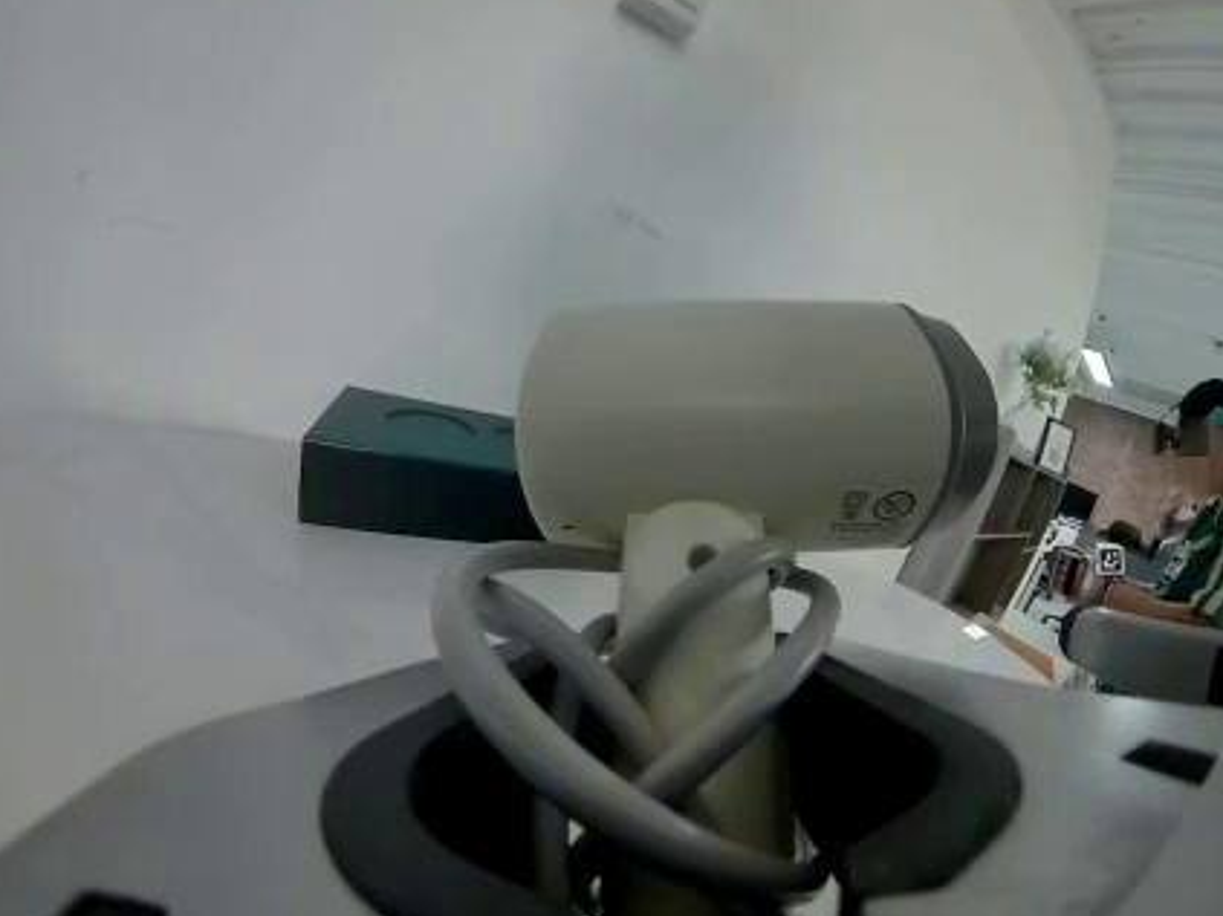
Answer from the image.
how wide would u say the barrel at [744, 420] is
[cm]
About 5.6cm.

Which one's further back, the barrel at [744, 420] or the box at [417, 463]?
The box.

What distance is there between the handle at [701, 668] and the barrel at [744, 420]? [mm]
About 58mm.

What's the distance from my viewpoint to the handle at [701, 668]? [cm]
About 8.9cm.

